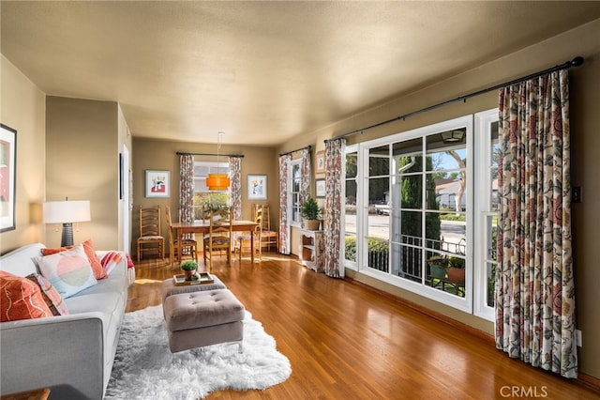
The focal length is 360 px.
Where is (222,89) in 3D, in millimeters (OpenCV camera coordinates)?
(-885, -1260, 4105)

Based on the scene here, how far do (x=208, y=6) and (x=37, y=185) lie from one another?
3.14 m

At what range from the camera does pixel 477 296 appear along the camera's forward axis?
348 centimetres

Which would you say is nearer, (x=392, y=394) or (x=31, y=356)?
(x=31, y=356)

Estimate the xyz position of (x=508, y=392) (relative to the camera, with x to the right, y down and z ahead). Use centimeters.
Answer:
(144, 132, 247)

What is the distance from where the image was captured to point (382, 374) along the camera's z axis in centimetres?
270

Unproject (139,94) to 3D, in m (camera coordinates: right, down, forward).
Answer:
(-1.92, -1.26, 4.28)

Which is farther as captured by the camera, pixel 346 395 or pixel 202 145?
pixel 202 145

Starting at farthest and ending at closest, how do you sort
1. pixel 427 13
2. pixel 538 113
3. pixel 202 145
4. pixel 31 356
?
pixel 202 145, pixel 538 113, pixel 427 13, pixel 31 356

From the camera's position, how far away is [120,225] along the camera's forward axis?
4.95 metres

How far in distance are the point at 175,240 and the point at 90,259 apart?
13.9 feet

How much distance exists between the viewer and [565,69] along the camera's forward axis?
2645 mm

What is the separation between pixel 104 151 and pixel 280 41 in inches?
117

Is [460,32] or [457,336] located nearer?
[460,32]

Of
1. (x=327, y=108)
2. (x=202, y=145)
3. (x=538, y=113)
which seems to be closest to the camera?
(x=538, y=113)

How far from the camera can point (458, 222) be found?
3988mm

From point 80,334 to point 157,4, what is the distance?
2011 millimetres

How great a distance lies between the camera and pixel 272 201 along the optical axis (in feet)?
29.4

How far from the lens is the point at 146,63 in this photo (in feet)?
10.7

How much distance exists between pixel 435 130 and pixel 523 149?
1203mm

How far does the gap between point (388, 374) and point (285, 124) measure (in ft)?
14.6

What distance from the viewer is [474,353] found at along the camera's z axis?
120 inches

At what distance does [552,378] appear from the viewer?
2.65 meters
